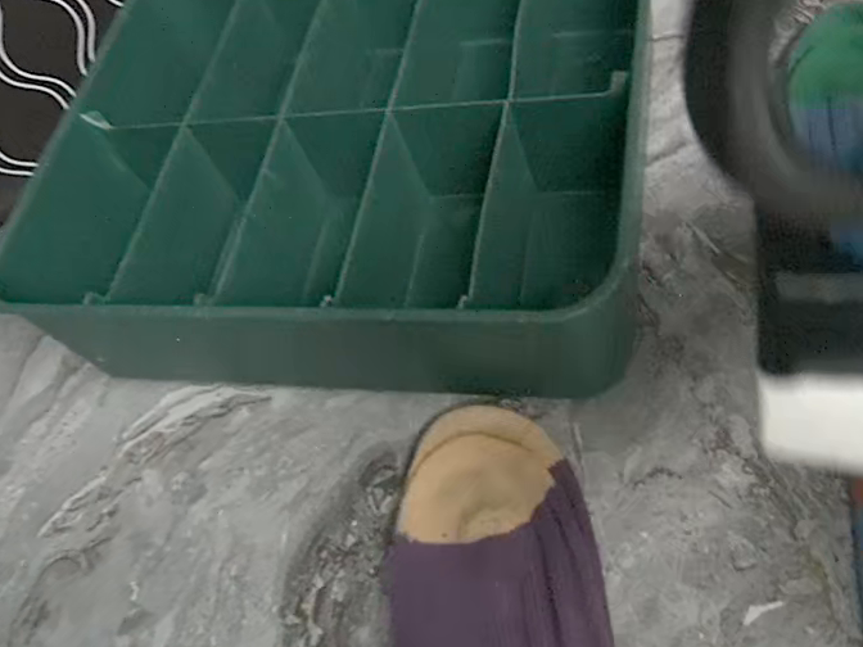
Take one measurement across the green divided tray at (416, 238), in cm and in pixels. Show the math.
Physical span ~ 30.1 cm
Edges: (66, 119), (638, 145)
Span in the image = sqrt((638 - 66)**2 + (145 - 119)**2) = 573 px
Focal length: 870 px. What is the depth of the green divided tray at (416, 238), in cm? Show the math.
Depth = focal length * physical span / span in the image = 870 * 30.1 / 573 = 45.7 cm
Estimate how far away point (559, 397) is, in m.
0.378
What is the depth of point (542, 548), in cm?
34.0
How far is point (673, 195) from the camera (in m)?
0.425
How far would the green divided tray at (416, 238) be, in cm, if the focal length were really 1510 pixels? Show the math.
Depth = focal length * physical span / span in the image = 1510 * 30.1 / 573 = 79.3 cm
